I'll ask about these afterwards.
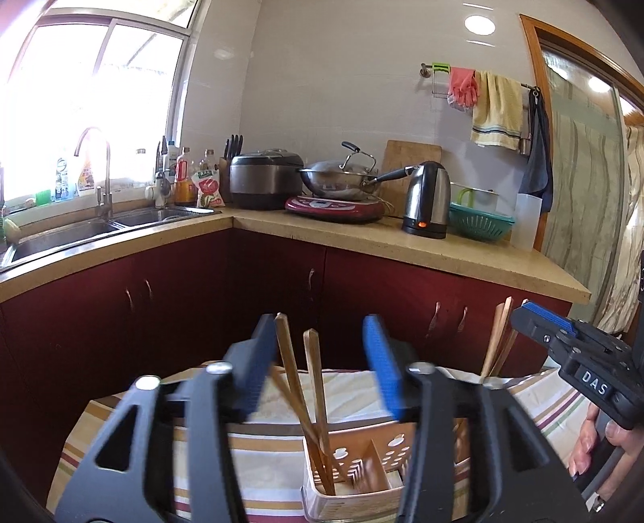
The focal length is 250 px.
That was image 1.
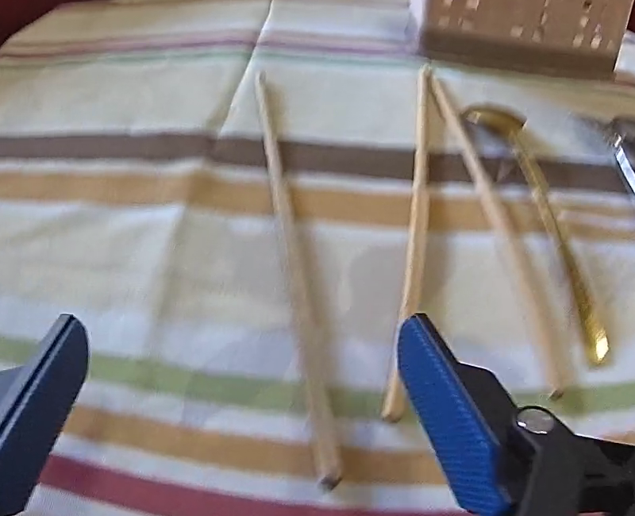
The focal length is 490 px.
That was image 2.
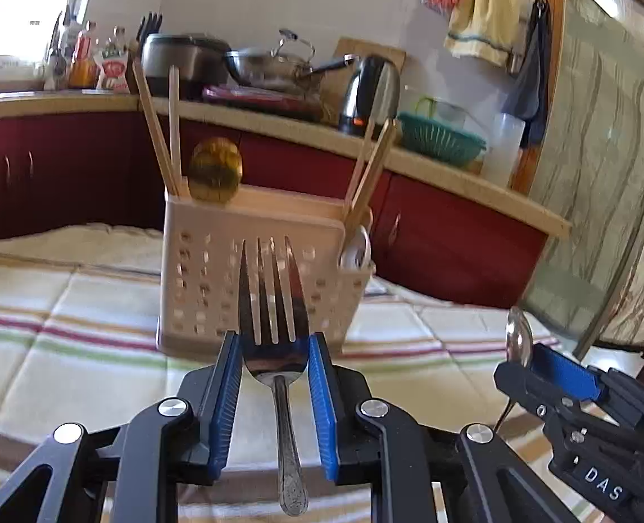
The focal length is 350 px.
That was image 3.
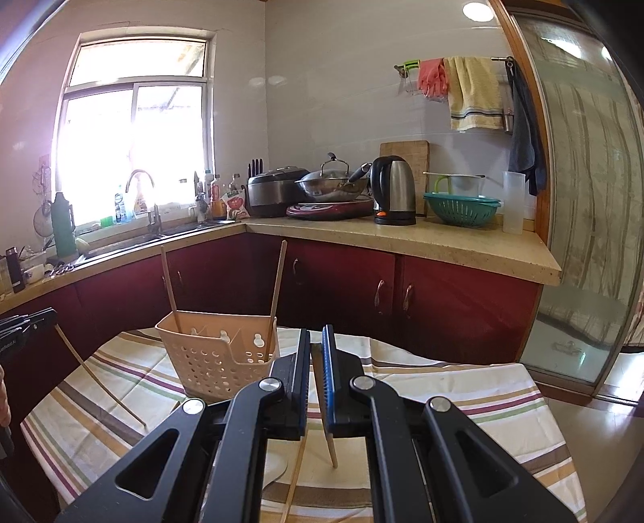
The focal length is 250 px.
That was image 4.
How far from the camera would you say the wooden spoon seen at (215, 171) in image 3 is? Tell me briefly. About 22.0 centimeters.
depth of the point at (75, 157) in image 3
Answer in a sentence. The point at (75, 157) in image 3 sits about 66.1 centimeters away.
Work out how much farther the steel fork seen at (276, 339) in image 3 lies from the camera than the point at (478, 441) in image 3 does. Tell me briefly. About 5.6 centimeters further away.
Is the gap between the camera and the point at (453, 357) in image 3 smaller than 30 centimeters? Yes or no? no
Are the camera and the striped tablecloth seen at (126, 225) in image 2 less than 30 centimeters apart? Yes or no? yes
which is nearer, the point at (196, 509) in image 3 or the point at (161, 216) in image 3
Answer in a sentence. That would be the point at (196, 509) in image 3.
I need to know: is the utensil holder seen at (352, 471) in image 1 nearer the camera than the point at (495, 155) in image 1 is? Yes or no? yes
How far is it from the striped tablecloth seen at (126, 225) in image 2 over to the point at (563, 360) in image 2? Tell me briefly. Estimated: 19.1 centimeters.
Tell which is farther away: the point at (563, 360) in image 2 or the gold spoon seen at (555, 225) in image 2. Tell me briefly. The gold spoon seen at (555, 225) in image 2, by depth.
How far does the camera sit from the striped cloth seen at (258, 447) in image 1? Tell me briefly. About 25.4 centimeters from the camera.
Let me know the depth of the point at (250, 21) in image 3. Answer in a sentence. The point at (250, 21) in image 3 sits about 117.1 centimeters away.
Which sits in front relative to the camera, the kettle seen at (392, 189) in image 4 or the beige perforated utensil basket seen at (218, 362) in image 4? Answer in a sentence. That's the beige perforated utensil basket.
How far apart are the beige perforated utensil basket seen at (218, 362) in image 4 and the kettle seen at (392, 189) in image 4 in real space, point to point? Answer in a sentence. It's about 68.5 centimeters.
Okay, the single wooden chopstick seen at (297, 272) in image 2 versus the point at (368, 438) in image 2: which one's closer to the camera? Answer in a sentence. That would be the point at (368, 438) in image 2.
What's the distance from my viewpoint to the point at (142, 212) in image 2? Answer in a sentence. Its depth is about 21.1 centimeters.
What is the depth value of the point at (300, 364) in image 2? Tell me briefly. Depth: 16.6 centimeters.
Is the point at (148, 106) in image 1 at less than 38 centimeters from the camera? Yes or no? no
